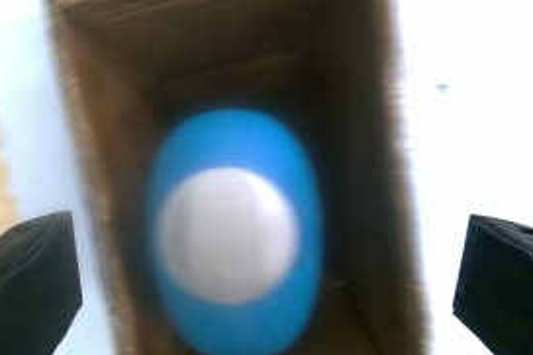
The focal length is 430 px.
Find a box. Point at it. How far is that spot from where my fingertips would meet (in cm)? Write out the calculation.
Where the fingertips would meet: at (260, 228), depth ≈ 11.4 cm
Box: at (187, 38), depth ≈ 18.5 cm
Ahead = object depth − fingertip depth = 18.5 − 11.4 = 7.1 cm
Right of the fingertips ≈ -2.6 cm
Down from the fingertips ≈ -7.8 cm
Distance = √(ahead² + right² + down²) = √(7.1² + (-2.6)² + (-7.8)²) = 10.9 cm
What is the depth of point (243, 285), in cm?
10.0
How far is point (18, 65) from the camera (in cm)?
30.3
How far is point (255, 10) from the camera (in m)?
0.16
